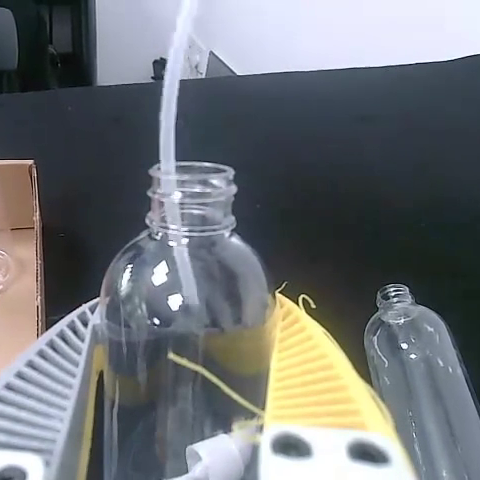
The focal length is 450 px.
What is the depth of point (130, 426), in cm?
11.0
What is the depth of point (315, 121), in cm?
47.7
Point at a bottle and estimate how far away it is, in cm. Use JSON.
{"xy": [214, 324], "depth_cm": 10.0}
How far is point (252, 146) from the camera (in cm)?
43.1
